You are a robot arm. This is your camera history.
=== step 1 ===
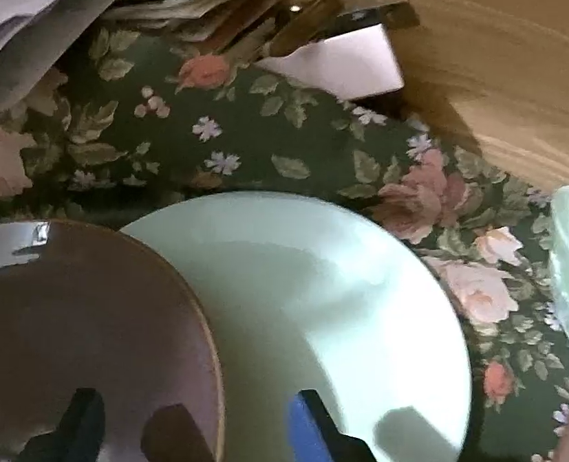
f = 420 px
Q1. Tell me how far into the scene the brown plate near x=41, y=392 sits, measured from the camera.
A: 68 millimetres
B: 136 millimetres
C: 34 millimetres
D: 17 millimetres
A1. B

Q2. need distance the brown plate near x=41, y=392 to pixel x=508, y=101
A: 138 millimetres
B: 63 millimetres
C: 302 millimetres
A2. C

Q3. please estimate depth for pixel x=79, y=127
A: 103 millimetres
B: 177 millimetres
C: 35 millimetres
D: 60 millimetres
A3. B

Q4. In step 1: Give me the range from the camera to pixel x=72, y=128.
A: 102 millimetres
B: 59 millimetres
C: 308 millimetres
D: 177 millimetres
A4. D

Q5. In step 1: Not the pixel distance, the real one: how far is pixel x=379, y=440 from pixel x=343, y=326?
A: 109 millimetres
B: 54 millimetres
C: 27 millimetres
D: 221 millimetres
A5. B

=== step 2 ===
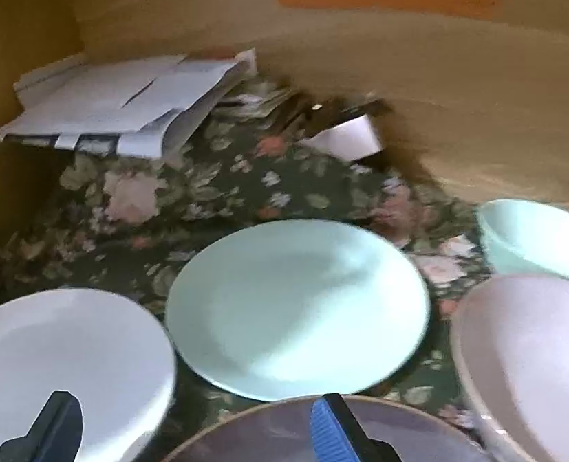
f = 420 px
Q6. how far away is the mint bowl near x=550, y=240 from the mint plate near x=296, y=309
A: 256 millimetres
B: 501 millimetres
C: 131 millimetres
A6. A

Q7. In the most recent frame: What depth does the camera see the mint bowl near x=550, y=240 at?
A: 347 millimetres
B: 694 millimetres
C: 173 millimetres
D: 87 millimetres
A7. A

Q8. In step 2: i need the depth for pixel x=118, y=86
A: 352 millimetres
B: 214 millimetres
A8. A

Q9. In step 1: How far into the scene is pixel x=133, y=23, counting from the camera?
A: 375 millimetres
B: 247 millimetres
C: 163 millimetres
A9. C

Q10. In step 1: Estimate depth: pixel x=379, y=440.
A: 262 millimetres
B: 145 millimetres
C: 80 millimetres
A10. B

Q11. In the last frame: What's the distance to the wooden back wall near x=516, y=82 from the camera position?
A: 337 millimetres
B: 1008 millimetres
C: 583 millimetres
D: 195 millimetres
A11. A

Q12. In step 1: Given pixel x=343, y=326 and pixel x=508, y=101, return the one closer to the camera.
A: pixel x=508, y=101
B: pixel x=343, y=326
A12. B

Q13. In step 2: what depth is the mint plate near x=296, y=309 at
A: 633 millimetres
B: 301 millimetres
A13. B

